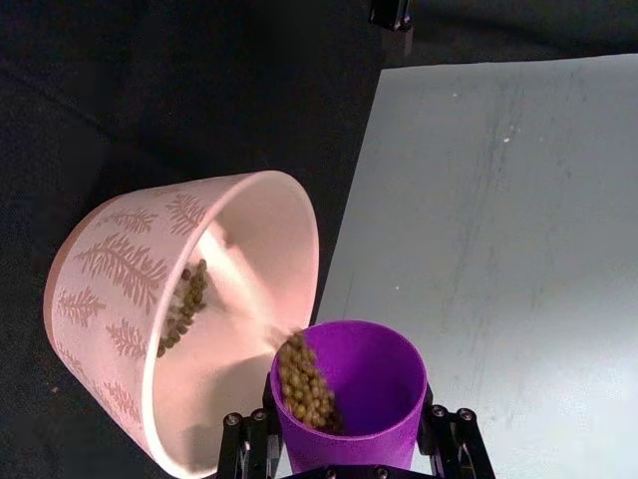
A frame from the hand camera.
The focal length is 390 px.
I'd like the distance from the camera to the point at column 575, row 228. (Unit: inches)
approximately 26.5 in

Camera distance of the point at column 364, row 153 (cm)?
approximately 82.4 cm

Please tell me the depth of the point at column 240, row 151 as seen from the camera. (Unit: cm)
approximately 27.4 cm

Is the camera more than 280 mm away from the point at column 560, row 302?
yes

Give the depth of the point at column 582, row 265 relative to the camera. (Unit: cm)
approximately 65.8 cm

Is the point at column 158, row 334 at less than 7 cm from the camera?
no

